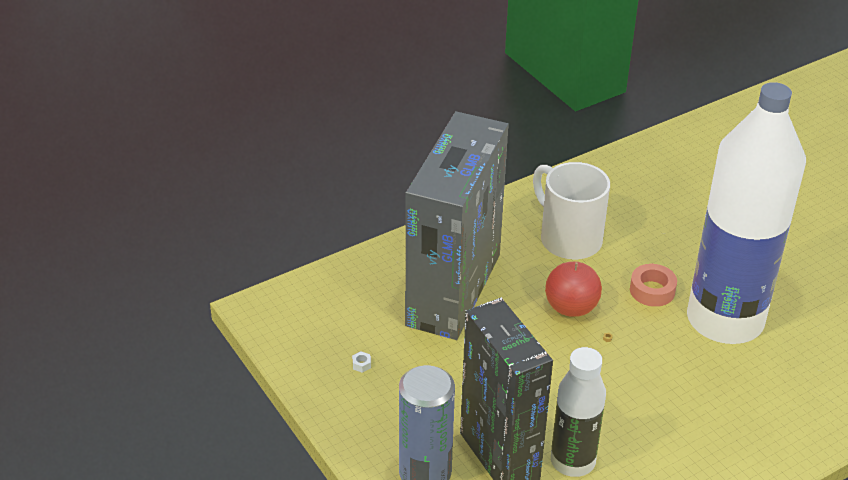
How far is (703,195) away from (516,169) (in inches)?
45.02

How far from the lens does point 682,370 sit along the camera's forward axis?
4.811 feet

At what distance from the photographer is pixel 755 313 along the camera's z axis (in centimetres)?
147.2

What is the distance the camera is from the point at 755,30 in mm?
3237

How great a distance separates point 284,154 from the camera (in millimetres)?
2851

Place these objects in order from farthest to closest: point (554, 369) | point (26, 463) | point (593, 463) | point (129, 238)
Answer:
1. point (129, 238)
2. point (26, 463)
3. point (554, 369)
4. point (593, 463)

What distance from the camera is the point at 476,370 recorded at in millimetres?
1299

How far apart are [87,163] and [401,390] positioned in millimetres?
1728

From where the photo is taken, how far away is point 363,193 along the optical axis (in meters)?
2.757

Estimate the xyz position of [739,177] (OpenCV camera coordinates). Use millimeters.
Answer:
(318, -63, 1355)

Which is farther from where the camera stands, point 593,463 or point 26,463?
point 26,463

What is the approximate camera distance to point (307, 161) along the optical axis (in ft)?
9.298

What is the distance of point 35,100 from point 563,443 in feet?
6.574

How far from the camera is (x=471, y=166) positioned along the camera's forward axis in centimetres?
141.6

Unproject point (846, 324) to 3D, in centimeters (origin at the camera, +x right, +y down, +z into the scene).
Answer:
(47.8, 9.6, 152.3)

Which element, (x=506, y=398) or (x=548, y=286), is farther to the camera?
(x=548, y=286)

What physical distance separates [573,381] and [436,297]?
0.771 ft
